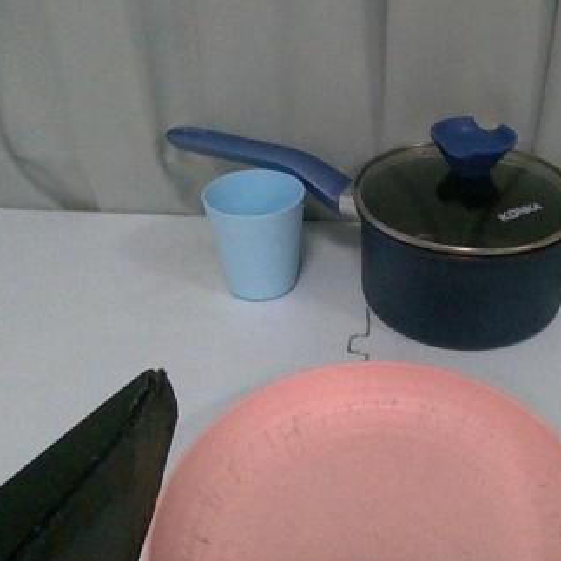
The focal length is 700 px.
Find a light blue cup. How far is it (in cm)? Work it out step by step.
Location: (261, 254)
Endpoints: (253, 169), (253, 299)
Apparent size = 299 - 169 = 130 px
Real size ~ 10.4 cm
Distance = focal length * real size / apparent size = 700 * 10.4 / 130 = 56.0 cm
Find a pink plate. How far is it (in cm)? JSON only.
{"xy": [369, 497], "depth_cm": 39.1}
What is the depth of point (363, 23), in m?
0.530
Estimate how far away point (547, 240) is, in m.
0.469
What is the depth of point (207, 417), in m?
0.448
